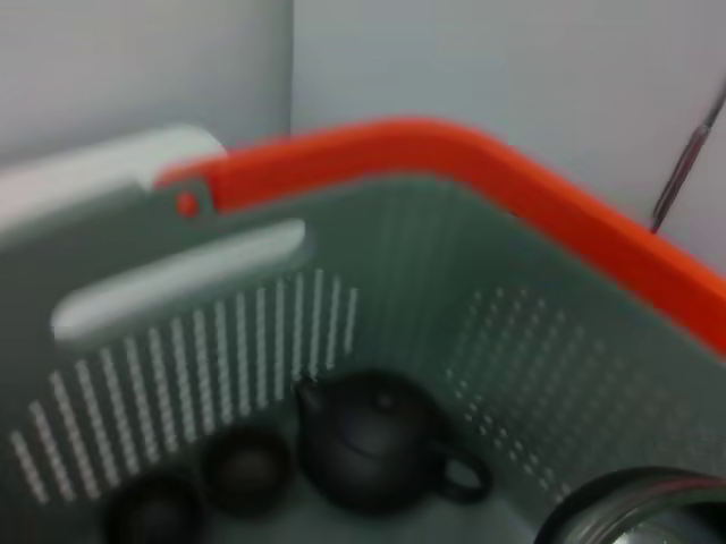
**Question:** What's the z-distance of the black teapot @ (374, 455) from the camera? I need it in centimeters. Answer in JSON.
**Answer:** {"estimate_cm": 33.8}

**Question:** Can you tell how far the point at (255, 119) is from the camera? I need it in centimeters. Answer in JSON.
**Answer:** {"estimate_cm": 67.9}

**Question:** How far from the camera would you say the point at (682, 296) is? I need it in centimeters. Answer in JSON.
**Answer:** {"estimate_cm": 27.0}

**Question:** The point at (483, 314) vs the point at (134, 230): is the first one farther from the camera? Answer in JSON.
**Answer:** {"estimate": true}

